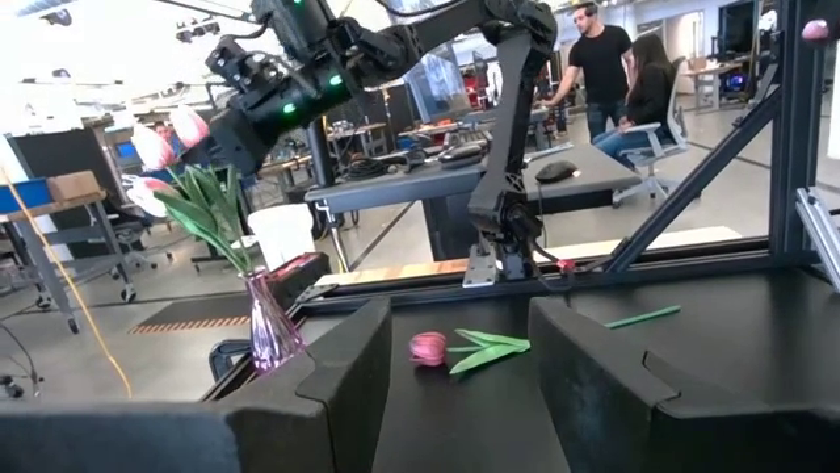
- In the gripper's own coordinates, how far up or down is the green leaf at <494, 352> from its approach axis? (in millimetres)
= 237 down
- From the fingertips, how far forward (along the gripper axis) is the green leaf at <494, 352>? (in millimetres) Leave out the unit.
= 326
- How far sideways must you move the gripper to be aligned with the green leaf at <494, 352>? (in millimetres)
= 71 to the right
